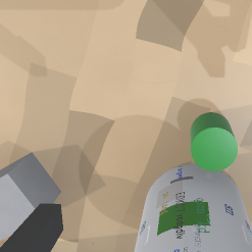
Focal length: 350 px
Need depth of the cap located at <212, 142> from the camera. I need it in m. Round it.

Roughly 0.19 m.

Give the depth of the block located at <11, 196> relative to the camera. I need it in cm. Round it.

Roughly 22 cm.

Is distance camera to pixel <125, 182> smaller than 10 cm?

Nope.

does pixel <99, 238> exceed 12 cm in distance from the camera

Yep.

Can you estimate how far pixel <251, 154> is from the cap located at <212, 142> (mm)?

It comes to 47 mm.

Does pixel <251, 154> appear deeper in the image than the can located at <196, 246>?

Yep.

